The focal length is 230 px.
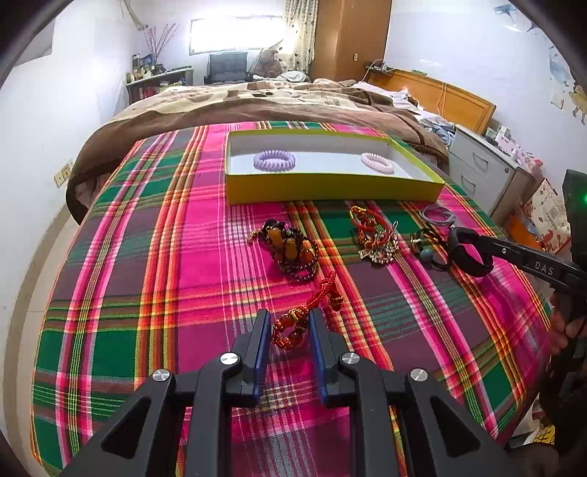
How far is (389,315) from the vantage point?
14.8 cm

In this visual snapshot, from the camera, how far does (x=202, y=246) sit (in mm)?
177

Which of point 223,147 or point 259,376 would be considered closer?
point 259,376

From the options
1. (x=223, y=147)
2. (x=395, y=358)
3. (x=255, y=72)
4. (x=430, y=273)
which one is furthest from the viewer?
(x=255, y=72)

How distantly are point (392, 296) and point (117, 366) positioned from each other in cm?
20.2

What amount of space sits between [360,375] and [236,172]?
0.257 meters

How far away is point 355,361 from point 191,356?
0.317 feet

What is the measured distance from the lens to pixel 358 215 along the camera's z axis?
0.201 m

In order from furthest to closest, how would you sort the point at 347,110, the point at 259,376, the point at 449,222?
the point at 347,110
the point at 449,222
the point at 259,376

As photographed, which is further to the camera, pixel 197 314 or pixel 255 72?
pixel 255 72

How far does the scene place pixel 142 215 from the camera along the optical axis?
0.644 feet

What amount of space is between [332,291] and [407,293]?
7.5 centimetres

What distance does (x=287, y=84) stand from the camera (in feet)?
3.931

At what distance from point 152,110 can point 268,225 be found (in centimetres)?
86.2

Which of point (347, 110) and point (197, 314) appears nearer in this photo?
point (197, 314)

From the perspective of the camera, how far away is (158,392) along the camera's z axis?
2.01 inches

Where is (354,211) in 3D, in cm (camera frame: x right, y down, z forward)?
(5.9, -4.1, 20.0)

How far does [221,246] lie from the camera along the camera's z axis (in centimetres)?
17.9

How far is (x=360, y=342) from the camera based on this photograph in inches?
5.24

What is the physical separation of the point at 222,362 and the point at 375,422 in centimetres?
5.4

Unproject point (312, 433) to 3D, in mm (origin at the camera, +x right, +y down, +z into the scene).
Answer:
(11, 95, 93)

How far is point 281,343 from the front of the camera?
120mm

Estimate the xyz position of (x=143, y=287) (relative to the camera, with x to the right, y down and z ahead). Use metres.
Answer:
(-0.111, 0.024, 0.143)
